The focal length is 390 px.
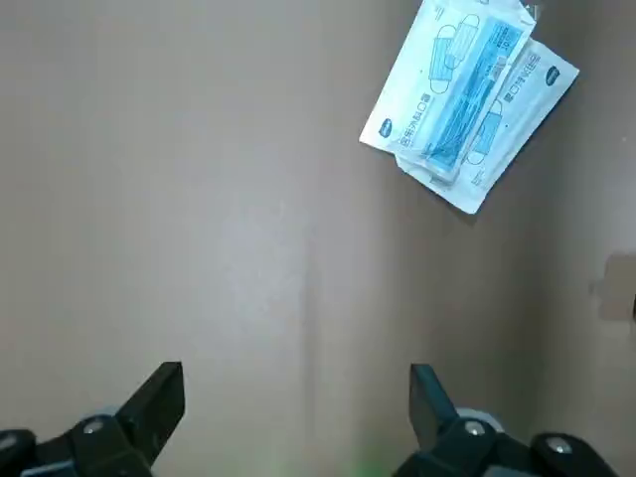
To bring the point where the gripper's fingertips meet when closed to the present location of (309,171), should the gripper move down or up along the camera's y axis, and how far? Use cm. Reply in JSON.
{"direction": "up", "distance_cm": 15.9}

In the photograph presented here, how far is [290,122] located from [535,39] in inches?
14.14

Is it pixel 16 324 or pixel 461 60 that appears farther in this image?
pixel 16 324

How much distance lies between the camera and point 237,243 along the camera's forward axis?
0.604 metres

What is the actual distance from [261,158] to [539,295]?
1.584ft

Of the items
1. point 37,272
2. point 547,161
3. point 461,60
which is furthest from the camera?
point 37,272

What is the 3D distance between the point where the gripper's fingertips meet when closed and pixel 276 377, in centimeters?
52.9

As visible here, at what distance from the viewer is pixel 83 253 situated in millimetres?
614

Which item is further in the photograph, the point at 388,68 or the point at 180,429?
the point at 180,429

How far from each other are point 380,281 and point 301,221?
0.512 ft

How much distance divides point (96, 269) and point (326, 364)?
40.5cm

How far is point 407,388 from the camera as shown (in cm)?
64.8

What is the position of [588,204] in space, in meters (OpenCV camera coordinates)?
(0.405, -0.060, 0.575)

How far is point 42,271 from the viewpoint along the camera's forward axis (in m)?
0.623

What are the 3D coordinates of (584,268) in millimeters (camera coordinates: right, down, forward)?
(413, 39, 596)

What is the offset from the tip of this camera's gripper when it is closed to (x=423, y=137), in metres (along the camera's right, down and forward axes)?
(0.156, -0.201, 0.389)

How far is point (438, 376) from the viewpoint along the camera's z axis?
2.102 ft

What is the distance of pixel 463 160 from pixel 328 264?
0.252 m

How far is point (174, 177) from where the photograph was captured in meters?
0.585

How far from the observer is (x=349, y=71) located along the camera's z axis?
0.546m

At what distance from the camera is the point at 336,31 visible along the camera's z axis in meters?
0.535

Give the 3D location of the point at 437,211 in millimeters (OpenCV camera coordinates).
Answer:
(179, -50, 584)

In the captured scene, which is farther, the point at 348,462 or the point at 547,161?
the point at 348,462

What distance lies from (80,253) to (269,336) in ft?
1.087

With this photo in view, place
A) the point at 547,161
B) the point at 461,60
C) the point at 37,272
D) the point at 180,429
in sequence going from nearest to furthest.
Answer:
the point at 461,60, the point at 547,161, the point at 37,272, the point at 180,429

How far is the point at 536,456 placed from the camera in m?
0.091

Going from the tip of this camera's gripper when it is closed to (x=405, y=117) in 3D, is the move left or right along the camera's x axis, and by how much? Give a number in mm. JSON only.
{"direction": "right", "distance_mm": 130}
